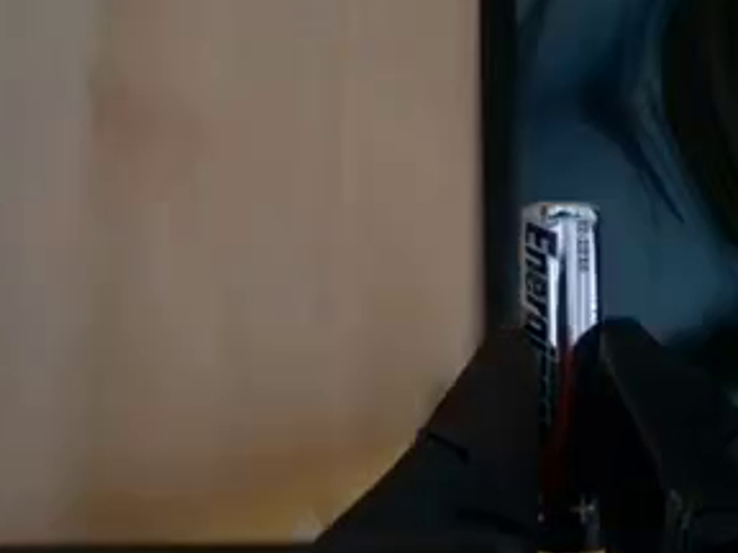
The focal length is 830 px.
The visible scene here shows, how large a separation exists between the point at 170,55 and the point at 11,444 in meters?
0.122

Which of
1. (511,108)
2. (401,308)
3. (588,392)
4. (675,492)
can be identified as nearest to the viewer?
(675,492)

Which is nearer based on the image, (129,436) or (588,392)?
(588,392)

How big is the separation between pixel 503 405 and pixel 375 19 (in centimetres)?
25.0

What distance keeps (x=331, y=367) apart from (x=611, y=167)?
0.165m

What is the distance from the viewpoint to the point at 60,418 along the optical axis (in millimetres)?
246

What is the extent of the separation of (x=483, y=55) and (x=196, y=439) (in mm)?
185

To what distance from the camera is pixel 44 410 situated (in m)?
0.244

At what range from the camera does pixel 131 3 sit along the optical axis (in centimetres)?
25.8

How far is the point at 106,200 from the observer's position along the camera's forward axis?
0.254 m

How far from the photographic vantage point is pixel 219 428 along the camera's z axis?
0.889 feet

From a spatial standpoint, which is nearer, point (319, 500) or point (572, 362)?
point (572, 362)

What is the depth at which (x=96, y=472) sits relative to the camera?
0.824 ft

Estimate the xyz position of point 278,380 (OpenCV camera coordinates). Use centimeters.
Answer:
(-2.9, 3.4, 28.2)

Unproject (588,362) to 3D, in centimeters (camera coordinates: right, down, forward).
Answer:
(2.5, 1.0, 9.2)

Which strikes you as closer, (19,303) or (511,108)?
(19,303)

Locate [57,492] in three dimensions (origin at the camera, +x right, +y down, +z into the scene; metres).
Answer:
(-0.085, 0.060, 0.246)

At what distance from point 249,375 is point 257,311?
2.1 cm

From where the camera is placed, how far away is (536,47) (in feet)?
1.136

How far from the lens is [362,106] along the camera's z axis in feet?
0.989

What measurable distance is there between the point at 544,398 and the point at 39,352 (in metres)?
0.191

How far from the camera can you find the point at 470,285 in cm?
32.6

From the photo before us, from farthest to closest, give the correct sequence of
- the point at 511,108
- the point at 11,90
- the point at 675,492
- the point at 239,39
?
the point at 511,108
the point at 239,39
the point at 11,90
the point at 675,492
